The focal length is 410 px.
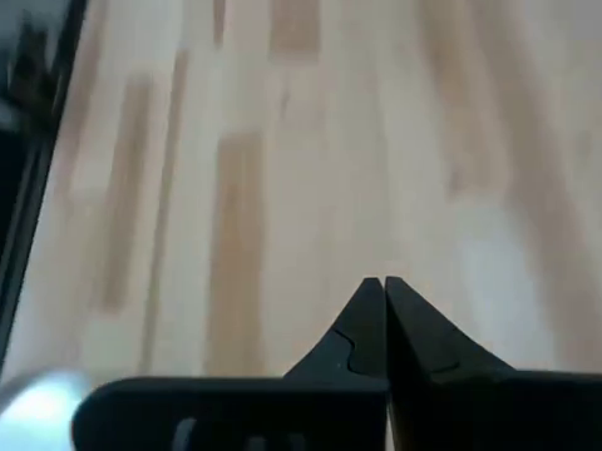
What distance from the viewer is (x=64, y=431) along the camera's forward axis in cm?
28.0

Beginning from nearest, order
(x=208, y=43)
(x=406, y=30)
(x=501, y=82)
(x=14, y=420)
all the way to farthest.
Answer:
(x=14, y=420) < (x=501, y=82) < (x=406, y=30) < (x=208, y=43)

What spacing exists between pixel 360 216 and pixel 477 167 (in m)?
0.096

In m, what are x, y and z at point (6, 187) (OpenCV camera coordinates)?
(-0.254, -0.033, 0.378)

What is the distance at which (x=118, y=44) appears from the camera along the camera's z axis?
42.4 cm

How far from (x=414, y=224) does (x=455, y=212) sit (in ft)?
0.103

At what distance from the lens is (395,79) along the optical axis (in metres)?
0.342

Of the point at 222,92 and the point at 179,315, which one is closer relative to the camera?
the point at 179,315

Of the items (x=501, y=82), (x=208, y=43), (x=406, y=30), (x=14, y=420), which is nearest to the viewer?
(x=14, y=420)

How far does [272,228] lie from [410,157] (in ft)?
0.390

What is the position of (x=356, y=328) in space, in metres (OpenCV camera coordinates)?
(0.010, 0.019, 0.074)

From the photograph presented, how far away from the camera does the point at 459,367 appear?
0.195 ft

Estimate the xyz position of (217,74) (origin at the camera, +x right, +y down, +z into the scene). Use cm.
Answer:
(-7.5, -13.8, 38.3)

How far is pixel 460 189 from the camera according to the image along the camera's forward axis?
292 millimetres

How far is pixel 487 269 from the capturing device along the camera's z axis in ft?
0.871

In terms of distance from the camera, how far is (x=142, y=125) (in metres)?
0.375

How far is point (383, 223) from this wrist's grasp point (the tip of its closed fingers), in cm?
19.1

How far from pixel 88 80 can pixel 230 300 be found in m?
0.271

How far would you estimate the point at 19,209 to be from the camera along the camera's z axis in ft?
1.196

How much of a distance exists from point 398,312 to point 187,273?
249mm

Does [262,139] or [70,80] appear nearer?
[262,139]

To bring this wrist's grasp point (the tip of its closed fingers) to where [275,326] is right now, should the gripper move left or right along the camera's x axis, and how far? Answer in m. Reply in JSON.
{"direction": "left", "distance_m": 0.037}

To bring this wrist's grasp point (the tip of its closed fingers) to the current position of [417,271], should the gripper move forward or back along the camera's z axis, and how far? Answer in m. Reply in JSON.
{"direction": "forward", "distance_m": 0.167}

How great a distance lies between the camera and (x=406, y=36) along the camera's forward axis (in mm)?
359

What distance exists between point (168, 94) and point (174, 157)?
7.0cm

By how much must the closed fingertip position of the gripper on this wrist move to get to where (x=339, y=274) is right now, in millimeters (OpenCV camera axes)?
(7, 15, 177)

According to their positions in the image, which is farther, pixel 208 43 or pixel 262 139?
pixel 208 43
